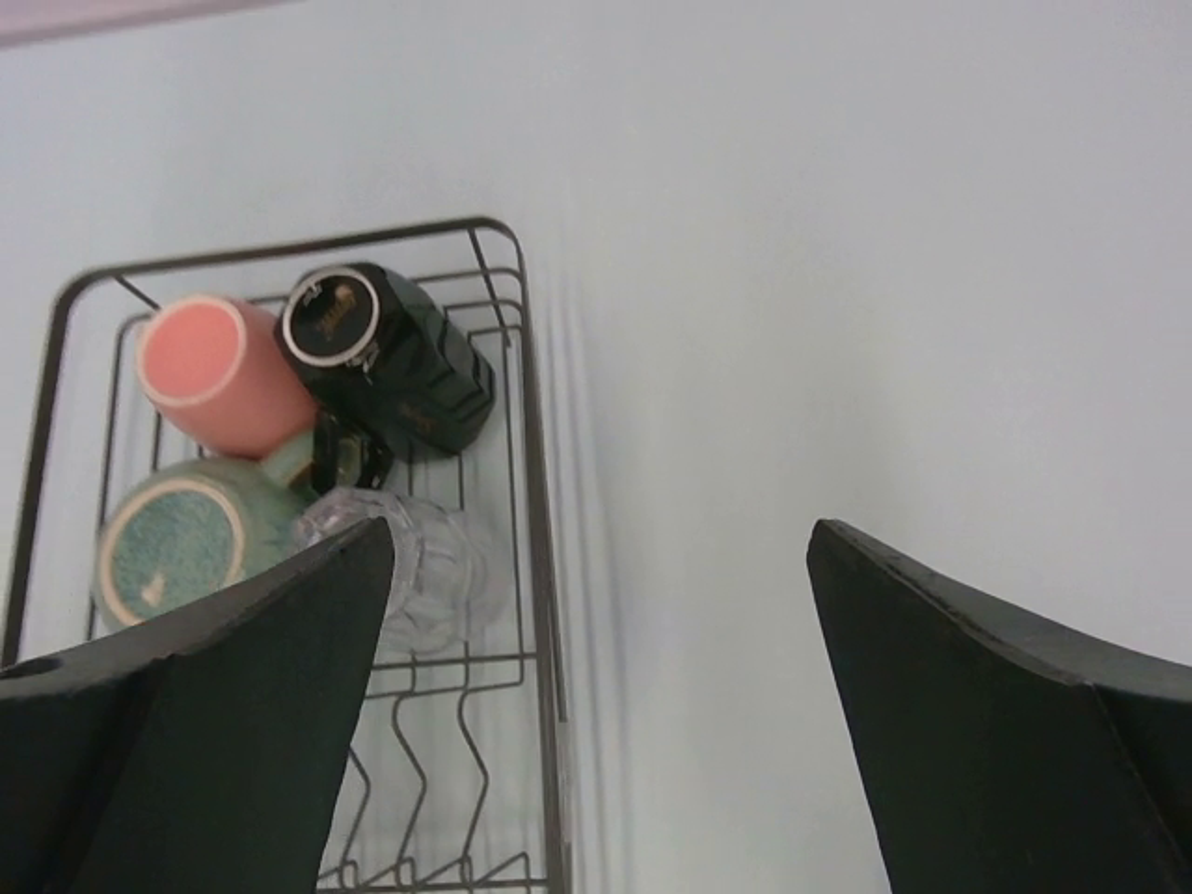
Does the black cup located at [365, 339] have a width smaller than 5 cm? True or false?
False
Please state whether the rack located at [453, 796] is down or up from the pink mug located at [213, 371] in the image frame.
Down
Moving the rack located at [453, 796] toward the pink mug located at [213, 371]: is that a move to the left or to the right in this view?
Left
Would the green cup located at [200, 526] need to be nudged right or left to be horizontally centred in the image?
Right
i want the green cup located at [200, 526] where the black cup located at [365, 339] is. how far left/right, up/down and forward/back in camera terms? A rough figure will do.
8 cm right; 8 cm up; 2 cm back
